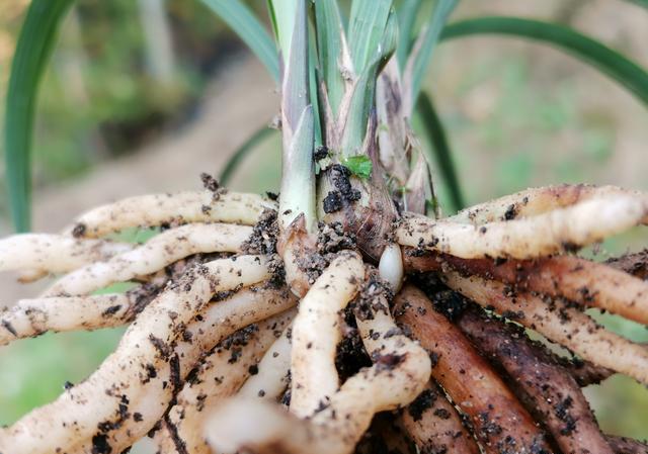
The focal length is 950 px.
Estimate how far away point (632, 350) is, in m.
0.164
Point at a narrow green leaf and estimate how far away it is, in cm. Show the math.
Location: (367, 91)
Edge pixels: (344, 156), (394, 15)
Apparent size = √((394 − 344)² + (156 − 15)²) = 150 px
True size ≈ 3.0 cm
Distance from the camera = focal length × true size ÷ apparent size = 950 × 3.0 ÷ 150 = 19.0 cm
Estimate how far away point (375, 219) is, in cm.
18.5
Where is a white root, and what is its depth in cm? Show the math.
Location: (528, 230)
Edge pixels: (402, 244), (645, 215)
Apparent size = √((645 − 402)² + (244 − 215)²) = 245 px
True size ≈ 4.0 cm
Distance from the camera = focal length × true size ÷ apparent size = 950 × 4.0 ÷ 245 = 15.5 cm
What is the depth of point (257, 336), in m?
0.190
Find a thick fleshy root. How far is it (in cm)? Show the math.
Location: (171, 211)
Edge pixels: (66, 230), (274, 203)
Apparent size = √((274 − 66)² + (230 − 203)²) = 210 px
True size ≈ 4.6 cm
Distance from the camera = focal length × true size ÷ apparent size = 950 × 4.6 ÷ 210 = 20.8 cm
